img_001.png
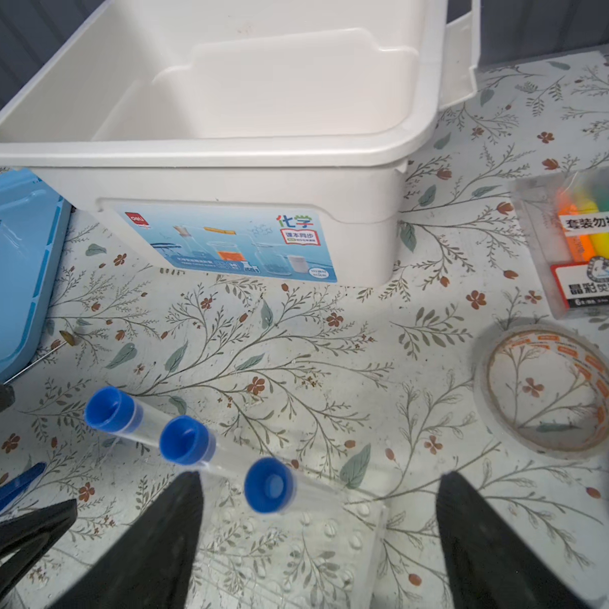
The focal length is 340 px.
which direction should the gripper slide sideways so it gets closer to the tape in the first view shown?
Right
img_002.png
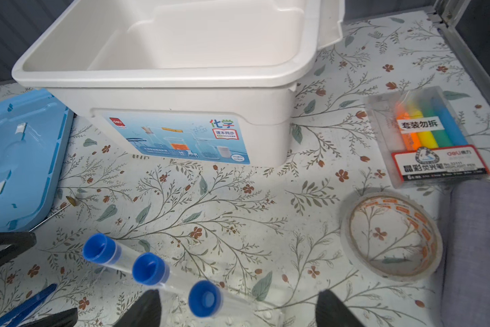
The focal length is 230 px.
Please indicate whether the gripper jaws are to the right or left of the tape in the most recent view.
Left
